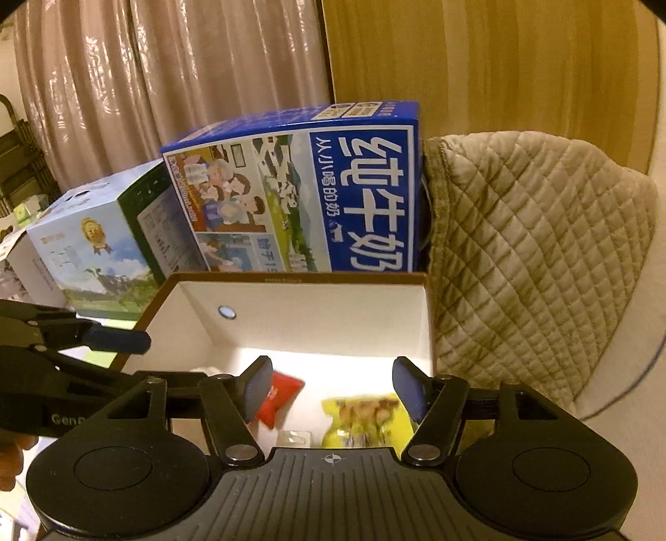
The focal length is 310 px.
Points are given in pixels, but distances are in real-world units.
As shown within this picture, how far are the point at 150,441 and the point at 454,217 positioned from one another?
0.332 metres

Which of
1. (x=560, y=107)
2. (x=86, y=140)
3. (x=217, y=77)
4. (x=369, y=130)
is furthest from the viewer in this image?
(x=86, y=140)

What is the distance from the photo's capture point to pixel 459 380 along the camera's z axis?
90mm

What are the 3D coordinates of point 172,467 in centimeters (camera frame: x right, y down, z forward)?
(-3.1, 3.5, 4.8)

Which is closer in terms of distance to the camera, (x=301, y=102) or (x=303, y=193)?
(x=303, y=193)

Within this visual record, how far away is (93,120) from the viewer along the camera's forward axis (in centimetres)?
103.4

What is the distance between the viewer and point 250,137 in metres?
0.261

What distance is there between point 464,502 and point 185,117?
145.9 centimetres

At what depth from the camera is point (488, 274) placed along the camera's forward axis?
36.0 cm

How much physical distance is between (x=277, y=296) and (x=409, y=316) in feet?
0.390

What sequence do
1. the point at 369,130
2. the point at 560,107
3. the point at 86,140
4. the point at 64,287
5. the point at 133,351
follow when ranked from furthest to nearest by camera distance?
the point at 86,140 → the point at 64,287 → the point at 560,107 → the point at 369,130 → the point at 133,351

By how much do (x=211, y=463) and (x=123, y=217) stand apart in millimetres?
332

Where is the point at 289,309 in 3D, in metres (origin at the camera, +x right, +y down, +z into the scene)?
(-0.039, 0.019, 0.290)

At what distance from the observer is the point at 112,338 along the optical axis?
0.174 metres

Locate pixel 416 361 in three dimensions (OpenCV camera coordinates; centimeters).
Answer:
(8.8, 7.4, 30.8)

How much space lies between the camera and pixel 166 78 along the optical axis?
0.941 m

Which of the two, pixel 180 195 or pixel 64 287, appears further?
pixel 64 287

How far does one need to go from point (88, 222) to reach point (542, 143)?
21.82 inches

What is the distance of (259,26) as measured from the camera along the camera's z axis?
80.5 centimetres

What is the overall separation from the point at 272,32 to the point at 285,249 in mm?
1012

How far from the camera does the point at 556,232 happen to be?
1.046 feet

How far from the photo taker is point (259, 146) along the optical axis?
0.873 ft

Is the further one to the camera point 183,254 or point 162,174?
point 183,254
